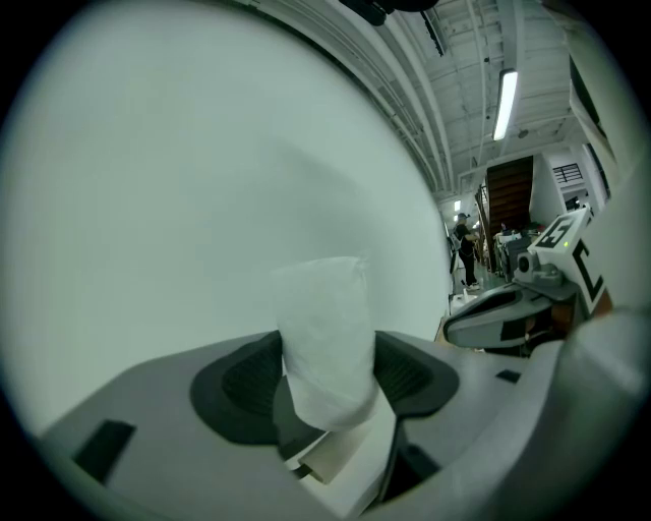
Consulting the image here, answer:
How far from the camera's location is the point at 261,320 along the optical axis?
0.16m

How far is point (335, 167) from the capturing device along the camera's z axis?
324 millimetres

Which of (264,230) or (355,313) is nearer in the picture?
(355,313)

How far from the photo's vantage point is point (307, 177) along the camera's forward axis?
0.25 metres

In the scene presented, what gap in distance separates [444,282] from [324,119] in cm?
188.9

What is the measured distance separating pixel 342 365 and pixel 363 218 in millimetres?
346

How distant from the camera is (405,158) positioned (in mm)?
1185

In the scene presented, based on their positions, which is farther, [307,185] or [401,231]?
[401,231]

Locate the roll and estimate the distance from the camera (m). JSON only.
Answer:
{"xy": [323, 335], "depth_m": 0.075}

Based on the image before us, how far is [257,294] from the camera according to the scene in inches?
6.56

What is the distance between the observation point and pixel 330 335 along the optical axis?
7.5cm

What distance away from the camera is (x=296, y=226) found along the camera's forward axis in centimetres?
22.1

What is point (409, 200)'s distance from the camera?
821 mm

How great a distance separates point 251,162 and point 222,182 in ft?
0.19

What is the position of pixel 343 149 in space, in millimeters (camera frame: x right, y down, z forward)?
(46, -306, 372)

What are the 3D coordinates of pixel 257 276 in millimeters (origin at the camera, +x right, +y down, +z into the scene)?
(-81, 20, 170)

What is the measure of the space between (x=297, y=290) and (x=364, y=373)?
0.06 m

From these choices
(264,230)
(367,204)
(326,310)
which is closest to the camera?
(326,310)
